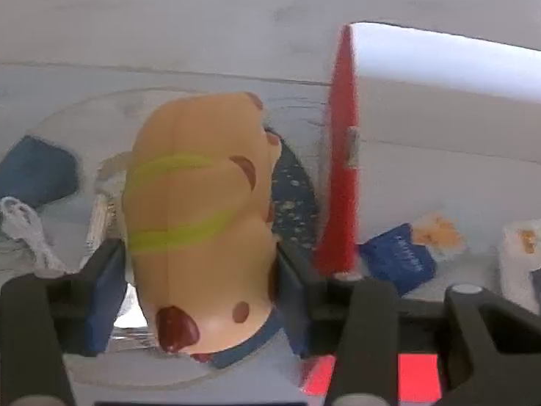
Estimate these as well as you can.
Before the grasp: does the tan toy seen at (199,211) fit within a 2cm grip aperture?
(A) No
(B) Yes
(A) No
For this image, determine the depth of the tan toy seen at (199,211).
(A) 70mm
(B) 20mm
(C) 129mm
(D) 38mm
(C) 129mm
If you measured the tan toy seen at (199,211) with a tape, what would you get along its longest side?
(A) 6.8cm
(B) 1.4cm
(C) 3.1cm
(A) 6.8cm
